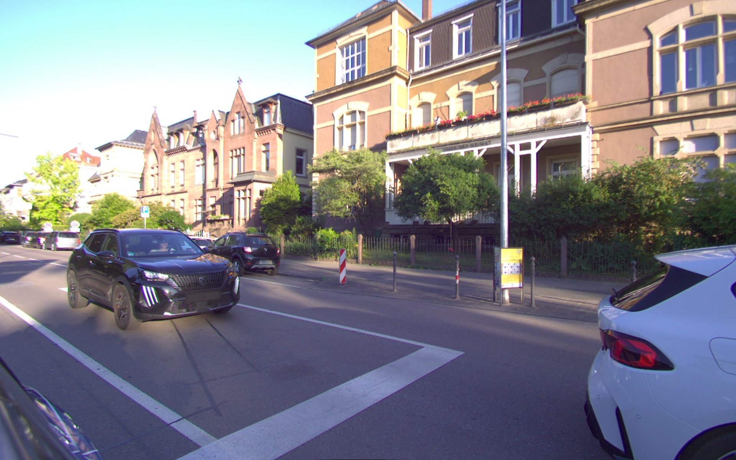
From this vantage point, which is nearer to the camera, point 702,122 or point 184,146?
point 702,122

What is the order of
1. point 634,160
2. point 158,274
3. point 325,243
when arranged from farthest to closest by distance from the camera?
point 325,243 > point 634,160 > point 158,274

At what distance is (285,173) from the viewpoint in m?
32.3

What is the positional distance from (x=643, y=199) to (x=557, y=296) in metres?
5.28

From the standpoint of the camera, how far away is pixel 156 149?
45311 mm

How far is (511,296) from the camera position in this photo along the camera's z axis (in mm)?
8504

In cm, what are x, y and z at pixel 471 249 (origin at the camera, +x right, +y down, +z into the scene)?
(522, 98, 1826)

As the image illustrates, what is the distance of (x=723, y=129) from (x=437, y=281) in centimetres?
1144

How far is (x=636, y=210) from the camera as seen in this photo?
12103mm

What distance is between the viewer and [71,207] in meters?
69.0

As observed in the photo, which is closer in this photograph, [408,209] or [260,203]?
[408,209]

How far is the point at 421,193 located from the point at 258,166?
21146 mm

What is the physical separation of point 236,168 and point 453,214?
82.7 ft

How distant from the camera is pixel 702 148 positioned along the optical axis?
45.3 feet

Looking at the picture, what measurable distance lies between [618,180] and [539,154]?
6.12 meters

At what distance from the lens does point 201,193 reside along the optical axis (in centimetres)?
3947

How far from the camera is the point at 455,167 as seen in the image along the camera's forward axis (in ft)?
52.2

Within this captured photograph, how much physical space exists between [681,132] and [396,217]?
12.6 metres

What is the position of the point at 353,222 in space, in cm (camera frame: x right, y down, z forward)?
(-51, -33, 2186)

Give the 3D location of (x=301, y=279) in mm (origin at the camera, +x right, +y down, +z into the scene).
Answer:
(-2255, 1850, 14304)

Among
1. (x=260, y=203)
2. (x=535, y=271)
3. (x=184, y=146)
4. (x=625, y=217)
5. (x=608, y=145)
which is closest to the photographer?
(x=535, y=271)

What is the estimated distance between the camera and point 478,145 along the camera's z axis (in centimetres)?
1836

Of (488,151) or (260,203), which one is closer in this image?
(488,151)
